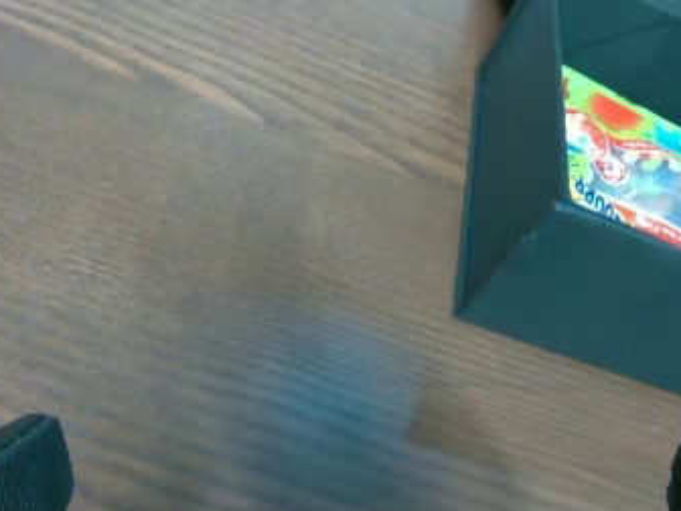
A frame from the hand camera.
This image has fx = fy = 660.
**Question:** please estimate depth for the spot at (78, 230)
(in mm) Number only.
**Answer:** 243

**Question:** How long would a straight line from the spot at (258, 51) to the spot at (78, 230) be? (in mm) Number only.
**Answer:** 140

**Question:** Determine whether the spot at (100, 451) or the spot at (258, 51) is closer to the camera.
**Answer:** spot at (100, 451)

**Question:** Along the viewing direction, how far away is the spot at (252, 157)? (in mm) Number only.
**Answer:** 289

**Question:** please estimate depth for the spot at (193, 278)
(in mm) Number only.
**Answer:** 246

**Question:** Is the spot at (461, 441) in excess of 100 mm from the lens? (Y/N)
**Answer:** Y

